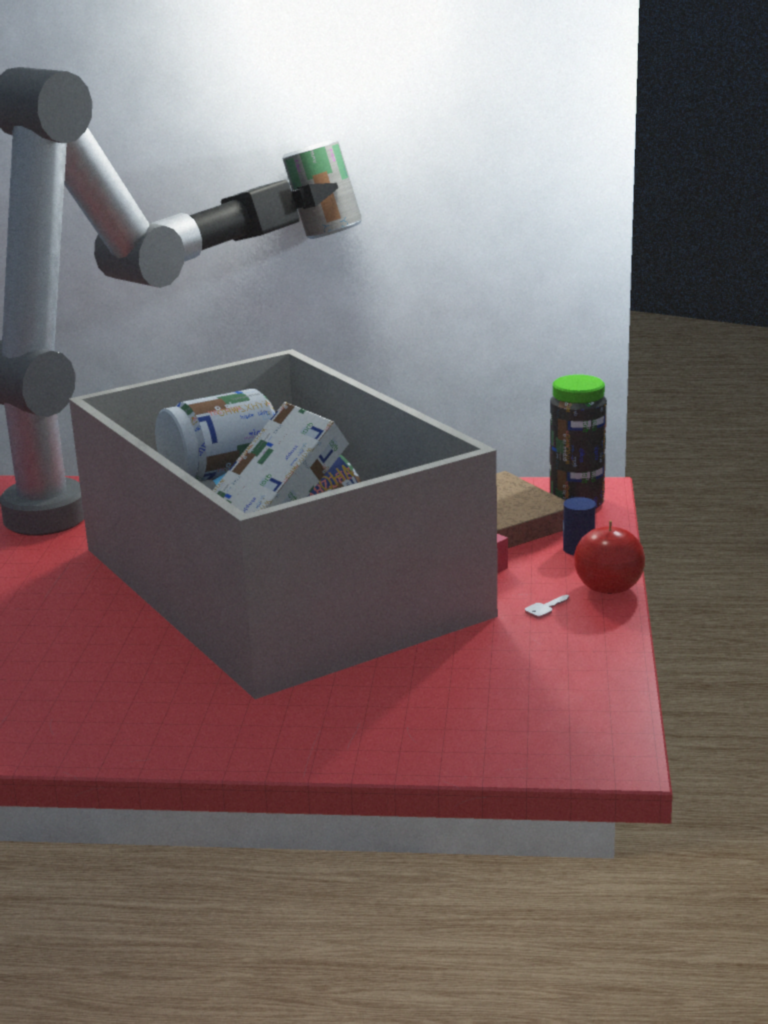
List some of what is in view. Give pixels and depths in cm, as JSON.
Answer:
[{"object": "can", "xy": [318, 171], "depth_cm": 188.4}, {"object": "key", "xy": [545, 608], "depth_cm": 145.4}]

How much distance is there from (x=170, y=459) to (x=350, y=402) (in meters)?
0.21

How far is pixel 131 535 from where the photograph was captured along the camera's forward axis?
1.50m

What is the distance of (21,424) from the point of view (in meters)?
1.63

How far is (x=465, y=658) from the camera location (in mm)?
1378

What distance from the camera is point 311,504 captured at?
1.29 metres

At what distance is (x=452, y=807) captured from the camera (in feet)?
3.94

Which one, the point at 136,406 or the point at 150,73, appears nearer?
the point at 136,406

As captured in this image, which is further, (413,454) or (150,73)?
(150,73)

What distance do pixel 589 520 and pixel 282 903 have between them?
3.252 ft

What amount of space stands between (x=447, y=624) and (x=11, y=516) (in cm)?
53.1

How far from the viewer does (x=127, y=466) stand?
1.46m

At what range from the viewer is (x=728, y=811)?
8.023ft

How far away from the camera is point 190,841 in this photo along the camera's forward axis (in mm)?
2410

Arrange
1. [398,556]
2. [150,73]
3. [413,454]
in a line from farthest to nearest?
[150,73], [413,454], [398,556]

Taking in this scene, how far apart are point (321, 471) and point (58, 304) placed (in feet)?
2.73

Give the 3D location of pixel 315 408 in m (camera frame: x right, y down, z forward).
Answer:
(-0.074, -0.111, 1.644)

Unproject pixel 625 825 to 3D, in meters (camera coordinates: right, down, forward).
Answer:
(0.383, 0.497, 2.421)
